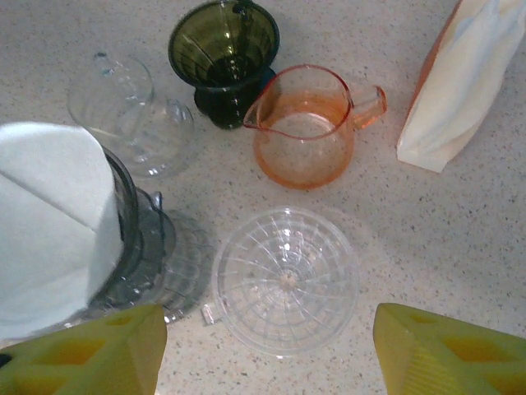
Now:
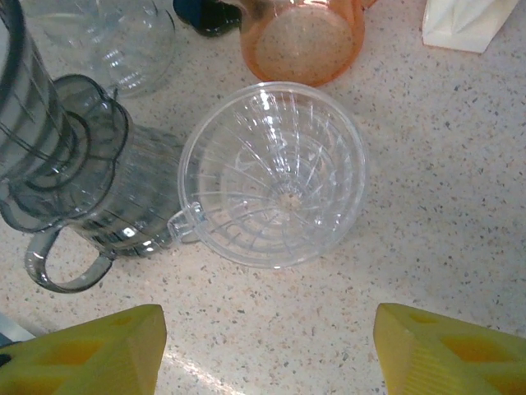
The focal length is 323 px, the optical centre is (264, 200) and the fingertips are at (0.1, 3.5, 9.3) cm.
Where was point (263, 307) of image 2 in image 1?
[263, 371]
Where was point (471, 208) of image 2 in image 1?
[427, 298]
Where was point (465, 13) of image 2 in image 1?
[428, 144]
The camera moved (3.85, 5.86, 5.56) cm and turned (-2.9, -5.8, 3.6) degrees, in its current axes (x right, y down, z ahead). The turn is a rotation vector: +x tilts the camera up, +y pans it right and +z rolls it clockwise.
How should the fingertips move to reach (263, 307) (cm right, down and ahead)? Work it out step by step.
In image 1: (263, 371)
Lens distortion: small
Corrected for the turn = (263, 371) rotated by (2.9, 5.8, -3.6) degrees = (305, 350)
Disparity in y = 350 - 307 = 43 px
Pixels from centre = 350 - 200 = 150 px
Depth = (focal length * move down - pixels from centre * move ahead) / disparity = (323 * 5.86 - 150 * 5.56) / 43 = (1892.78 - 834) / 43 = 1058.78 / 43 = 24.6 cm
Right of the camera = (x - centre x) * depth / focal length = (263 - 264) * 24.6 / 323 = -0.1 cm
Down from the camera = (y - centre y) * depth / focal length = (307 - 200) * 24.6 / 323 = 8.1 cm
From the fingertips = (right, down, depth) - fingertips = (-0.1, 8.1, 24.6) - (0.1, 3.5, 9.3) = (-0.2, 4.6, 15.3) cm
Would closing now pinch that exact spot? no
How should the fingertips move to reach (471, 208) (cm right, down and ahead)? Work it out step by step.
In image 1: (427, 298)
Lens distortion: small
Corrected for the turn = (427, 298) rotated by (2.9, 5.8, -3.6) degrees = (474, 274)
Disparity in y = 274 - 208 = 66 px
Pixels from centre = 274 - 200 = 74 px
Depth = (focal length * move down - pixels from centre * move ahead) / disparity = (323 * 5.86 - 74 * 5.56) / 66 = (1892.78 - 411.44) / 66 = 1481.34 / 66 = 22.4 cm
Right of the camera ~ 14.6 cm
Down from the camera ~ 0.5 cm
From the fingertips = (right, down, depth) - fingertips = (14.6, 0.5, 22.4) - (0.1, 3.5, 9.3) = (14.5, -3.0, 13.1) cm
Would closing now pinch that exact spot? no
